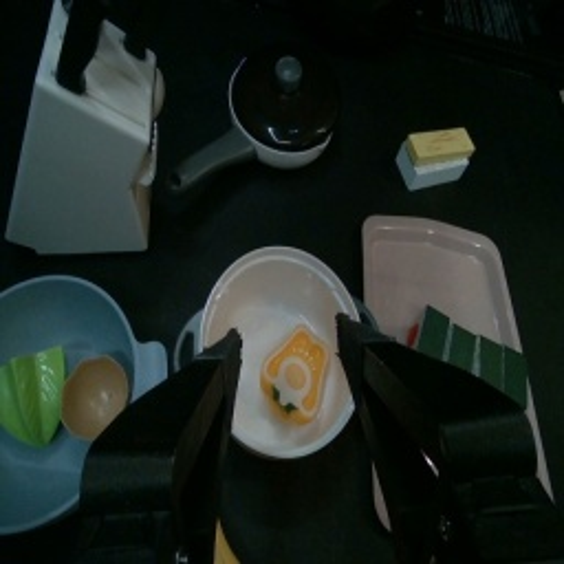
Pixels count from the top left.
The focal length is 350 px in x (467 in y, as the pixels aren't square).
**Tell me the distance from the viewpoint to the spot at 441,263.**
It's about 14.2in away.

**What's the camera's distance to the spot at 250,126?**
It's roughly 13.3in from the lens.

**The spot at 437,280 and the spot at 34,439: which of them is farther from the lens?**
The spot at 437,280 is deeper.

**Estimate depth: the spot at 424,190.**
Around 15.6in.

**What's the length of the vector from the spot at 250,126 to the spot at 34,439?**
Approximately 10.2in.

**what depth is the spot at 494,331 at**
It's roughly 13.5in from the lens.

**what is distance of the spot at 364,122 to the camera**
Looks like 16.6in.

